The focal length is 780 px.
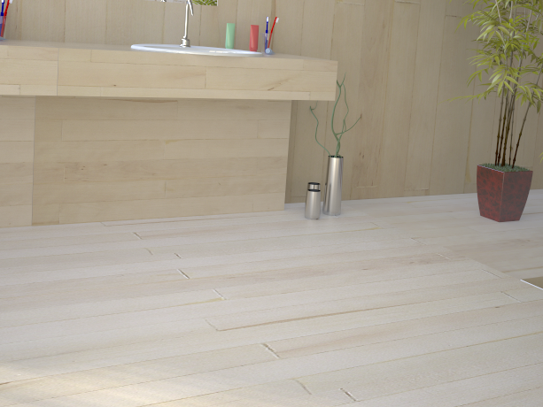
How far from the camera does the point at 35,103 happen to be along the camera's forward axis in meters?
3.26

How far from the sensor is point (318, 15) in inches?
154

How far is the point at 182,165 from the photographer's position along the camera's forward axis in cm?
362

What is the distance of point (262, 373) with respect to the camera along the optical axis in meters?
2.13

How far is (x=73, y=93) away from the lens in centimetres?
292

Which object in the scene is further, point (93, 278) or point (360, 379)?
point (93, 278)

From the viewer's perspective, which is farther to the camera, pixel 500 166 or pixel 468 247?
pixel 500 166

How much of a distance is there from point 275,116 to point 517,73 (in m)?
1.26

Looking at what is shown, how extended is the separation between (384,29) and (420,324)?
206 cm

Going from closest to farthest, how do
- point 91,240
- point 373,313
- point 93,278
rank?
point 373,313
point 93,278
point 91,240

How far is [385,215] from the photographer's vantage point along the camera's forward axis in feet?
13.0

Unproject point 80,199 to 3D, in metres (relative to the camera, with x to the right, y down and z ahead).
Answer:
(-0.82, -0.02, 3.44)

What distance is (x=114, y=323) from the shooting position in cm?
241

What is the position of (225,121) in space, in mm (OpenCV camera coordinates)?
(-215, -385, 3669)

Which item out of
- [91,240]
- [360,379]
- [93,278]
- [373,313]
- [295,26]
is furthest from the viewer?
[295,26]

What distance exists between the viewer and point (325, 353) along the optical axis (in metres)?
2.28

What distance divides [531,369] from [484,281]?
776 mm

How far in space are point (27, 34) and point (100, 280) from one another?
120 cm

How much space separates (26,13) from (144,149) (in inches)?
30.2

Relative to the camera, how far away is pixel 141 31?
3.52 meters

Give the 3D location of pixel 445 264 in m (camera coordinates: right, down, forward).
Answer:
(0.70, 0.25, 3.18)

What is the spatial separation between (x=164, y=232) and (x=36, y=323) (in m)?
1.09

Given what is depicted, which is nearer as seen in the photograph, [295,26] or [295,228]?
[295,228]
